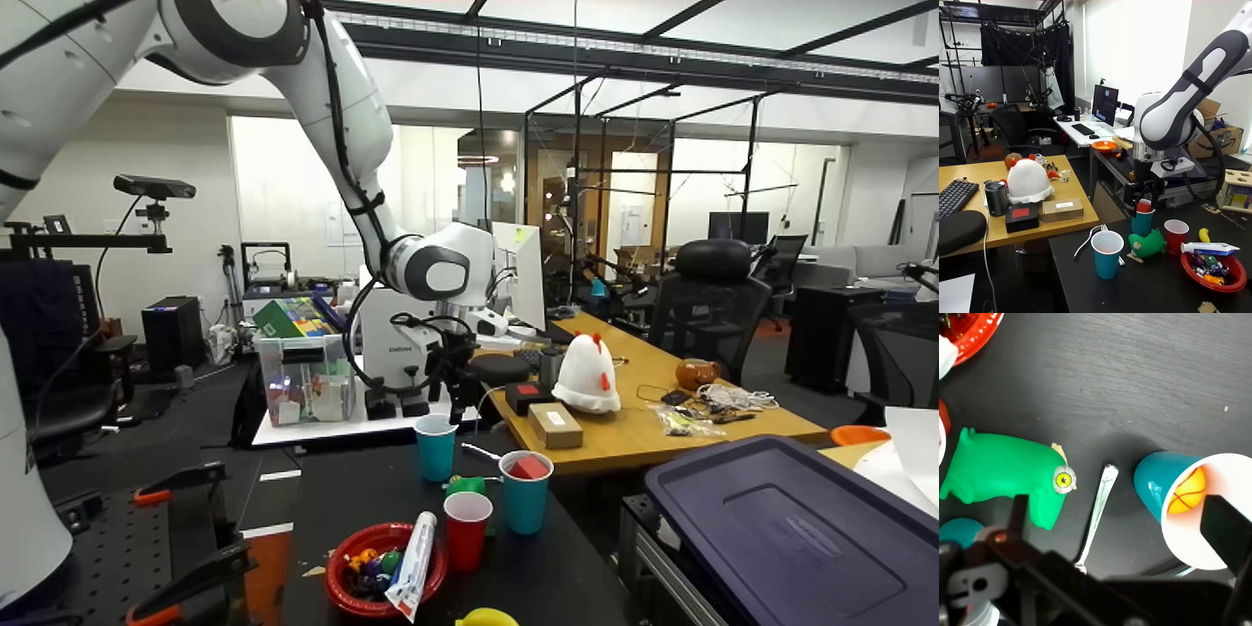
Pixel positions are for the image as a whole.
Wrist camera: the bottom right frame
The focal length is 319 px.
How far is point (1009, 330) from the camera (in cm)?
31.9
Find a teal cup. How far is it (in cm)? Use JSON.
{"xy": [1160, 482], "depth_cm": 28.0}
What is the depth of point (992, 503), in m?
0.36
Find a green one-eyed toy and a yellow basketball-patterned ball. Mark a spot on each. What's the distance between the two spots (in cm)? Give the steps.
Green one-eyed toy: at (995, 465), depth ≈ 28.9 cm
Yellow basketball-patterned ball: at (1186, 491), depth ≈ 31.2 cm
Offset in the image plane ≈ 18.4 cm
Depth offset = 31.2 - 28.9 = 2.3 cm
Total distance = sqrt(offset in the image plane^2 + depth offset^2) = sqrt(18.4^2 + 2.3^2) = 18.5 cm
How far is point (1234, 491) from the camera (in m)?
0.29
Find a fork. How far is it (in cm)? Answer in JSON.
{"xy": [1097, 503], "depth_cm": 36.6}
